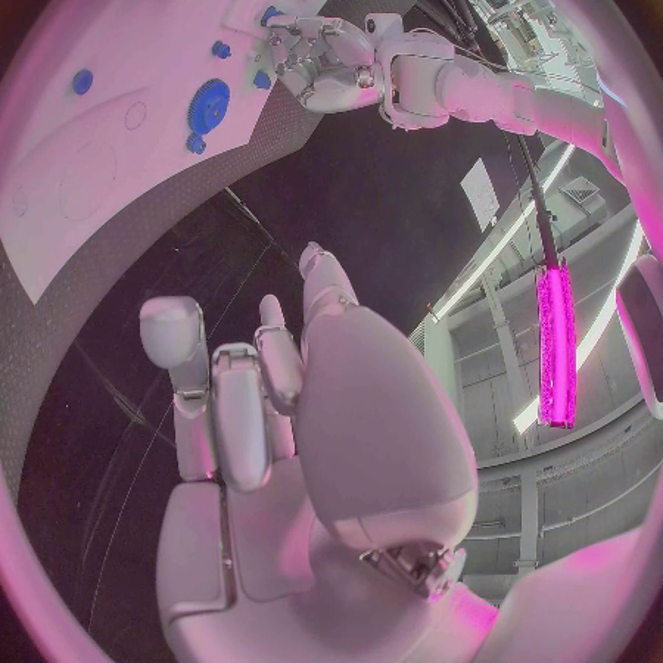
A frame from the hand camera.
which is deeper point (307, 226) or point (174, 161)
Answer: point (307, 226)
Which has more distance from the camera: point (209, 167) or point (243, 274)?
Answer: point (243, 274)
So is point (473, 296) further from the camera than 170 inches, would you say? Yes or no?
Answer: no
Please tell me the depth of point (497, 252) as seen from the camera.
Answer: 69.3 inches
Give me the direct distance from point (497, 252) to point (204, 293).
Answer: 107.2 inches
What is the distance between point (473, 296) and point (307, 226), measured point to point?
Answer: 106.0 inches
